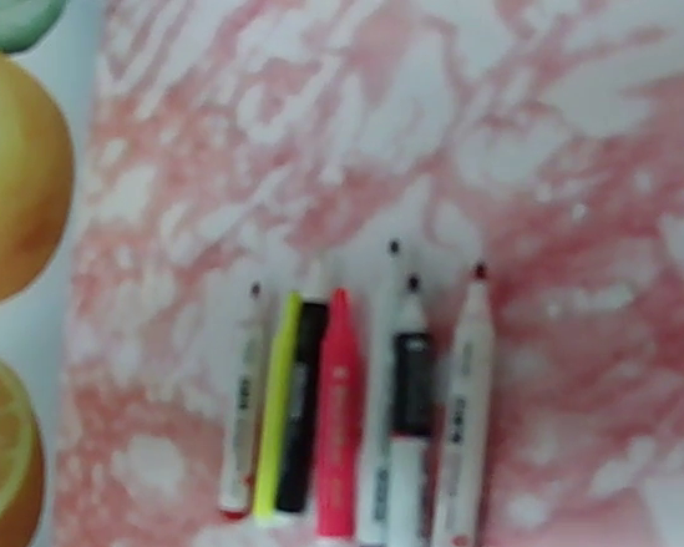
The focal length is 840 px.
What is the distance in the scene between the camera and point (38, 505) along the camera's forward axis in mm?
769

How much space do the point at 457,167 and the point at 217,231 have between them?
0.21 m

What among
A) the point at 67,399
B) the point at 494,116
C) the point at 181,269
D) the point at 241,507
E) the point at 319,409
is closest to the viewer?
the point at 494,116

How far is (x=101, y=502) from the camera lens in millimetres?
602

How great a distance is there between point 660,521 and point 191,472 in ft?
1.05

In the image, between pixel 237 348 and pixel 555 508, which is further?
pixel 237 348

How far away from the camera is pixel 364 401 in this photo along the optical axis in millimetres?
381

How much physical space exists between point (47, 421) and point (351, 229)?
20.10 inches

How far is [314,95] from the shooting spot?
1.492 feet

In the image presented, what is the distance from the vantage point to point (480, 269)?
12.78 inches

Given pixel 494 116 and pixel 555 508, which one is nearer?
pixel 555 508

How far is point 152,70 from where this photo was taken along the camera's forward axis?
2.143ft

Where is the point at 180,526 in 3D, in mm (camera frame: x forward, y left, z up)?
(498, 100, -159)

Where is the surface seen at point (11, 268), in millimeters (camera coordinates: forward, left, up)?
(785, 328, 3)

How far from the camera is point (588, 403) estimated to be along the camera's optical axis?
0.28 metres

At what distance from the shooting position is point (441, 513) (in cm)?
30.9

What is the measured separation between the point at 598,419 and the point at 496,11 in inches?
7.11

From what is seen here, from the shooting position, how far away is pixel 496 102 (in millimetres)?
342

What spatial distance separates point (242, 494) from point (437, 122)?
216 millimetres

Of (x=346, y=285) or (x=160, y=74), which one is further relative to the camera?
(x=160, y=74)

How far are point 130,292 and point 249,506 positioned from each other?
0.24m

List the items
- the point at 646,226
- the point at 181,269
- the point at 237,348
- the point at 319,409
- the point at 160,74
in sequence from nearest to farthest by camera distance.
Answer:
the point at 646,226 < the point at 319,409 < the point at 237,348 < the point at 181,269 < the point at 160,74

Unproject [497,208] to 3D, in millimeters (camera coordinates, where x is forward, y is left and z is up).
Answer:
(333, -63, 26)
